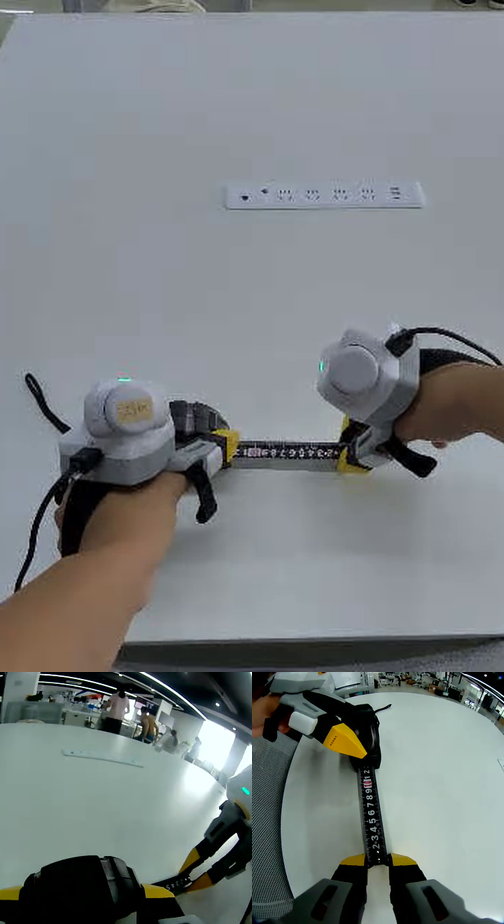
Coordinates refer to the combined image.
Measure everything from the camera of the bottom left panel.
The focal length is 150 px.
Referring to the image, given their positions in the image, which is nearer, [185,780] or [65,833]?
[65,833]

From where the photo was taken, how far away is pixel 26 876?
111 millimetres

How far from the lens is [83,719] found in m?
3.306

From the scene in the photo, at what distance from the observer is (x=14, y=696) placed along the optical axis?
2942mm

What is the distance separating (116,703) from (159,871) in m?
3.290

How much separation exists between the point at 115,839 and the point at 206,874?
0.146 m

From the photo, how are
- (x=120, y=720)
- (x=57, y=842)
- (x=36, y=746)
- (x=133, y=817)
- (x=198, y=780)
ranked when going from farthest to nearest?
(x=120, y=720) → (x=198, y=780) → (x=36, y=746) → (x=133, y=817) → (x=57, y=842)

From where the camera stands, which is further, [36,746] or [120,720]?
[120,720]

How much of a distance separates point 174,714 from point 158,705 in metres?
1.268

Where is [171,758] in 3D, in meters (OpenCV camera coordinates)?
(0.345, -0.293, 1.047)

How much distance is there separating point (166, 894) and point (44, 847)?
0.469ft

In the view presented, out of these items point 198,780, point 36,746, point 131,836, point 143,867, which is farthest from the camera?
point 198,780

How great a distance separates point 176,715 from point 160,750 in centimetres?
610.9

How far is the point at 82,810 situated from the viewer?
232 millimetres

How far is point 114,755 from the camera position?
54.3cm

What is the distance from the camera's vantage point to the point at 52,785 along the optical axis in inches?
10.01

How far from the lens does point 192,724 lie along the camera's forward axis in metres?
5.242

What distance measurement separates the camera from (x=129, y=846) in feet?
0.682

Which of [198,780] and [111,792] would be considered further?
[198,780]

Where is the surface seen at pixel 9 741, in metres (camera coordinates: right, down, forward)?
(-0.389, -0.218, 0.376)

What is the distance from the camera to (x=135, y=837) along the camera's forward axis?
229 mm

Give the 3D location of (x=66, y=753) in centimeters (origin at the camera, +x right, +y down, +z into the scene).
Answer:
(-17.2, -13.9, 41.1)

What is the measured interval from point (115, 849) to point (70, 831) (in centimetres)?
6.8
